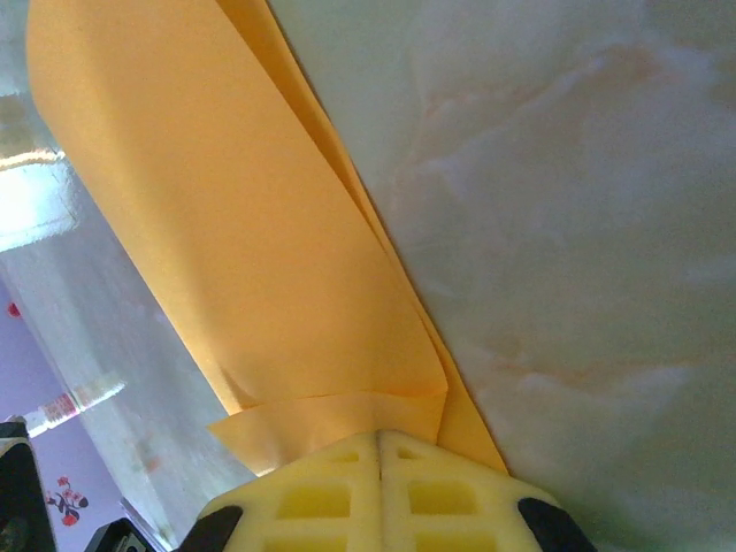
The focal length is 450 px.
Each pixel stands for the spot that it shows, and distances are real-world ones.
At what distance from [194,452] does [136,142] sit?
6.31 inches

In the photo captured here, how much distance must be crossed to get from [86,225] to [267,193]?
14.1cm

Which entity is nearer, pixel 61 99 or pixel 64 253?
pixel 61 99

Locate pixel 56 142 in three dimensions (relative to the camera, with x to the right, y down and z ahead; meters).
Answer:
(-0.117, -0.050, 0.165)

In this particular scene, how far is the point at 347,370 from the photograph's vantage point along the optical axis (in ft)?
0.296

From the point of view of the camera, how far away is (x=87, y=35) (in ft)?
0.351

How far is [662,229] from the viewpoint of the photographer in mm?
44

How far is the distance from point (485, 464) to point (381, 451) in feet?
0.060

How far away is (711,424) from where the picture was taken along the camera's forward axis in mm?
49

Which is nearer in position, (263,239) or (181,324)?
(263,239)

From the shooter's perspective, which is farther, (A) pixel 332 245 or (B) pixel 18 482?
(B) pixel 18 482

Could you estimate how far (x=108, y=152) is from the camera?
124mm

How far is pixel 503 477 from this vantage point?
2.71 inches

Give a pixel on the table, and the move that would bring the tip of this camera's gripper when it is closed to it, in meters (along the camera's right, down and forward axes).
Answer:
[575,230], offset (0.021, -0.042, -0.043)

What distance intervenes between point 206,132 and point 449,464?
0.254 feet

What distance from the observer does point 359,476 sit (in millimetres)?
71

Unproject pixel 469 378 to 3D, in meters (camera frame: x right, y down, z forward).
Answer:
(0.016, 0.016, 0.071)

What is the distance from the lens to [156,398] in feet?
0.736
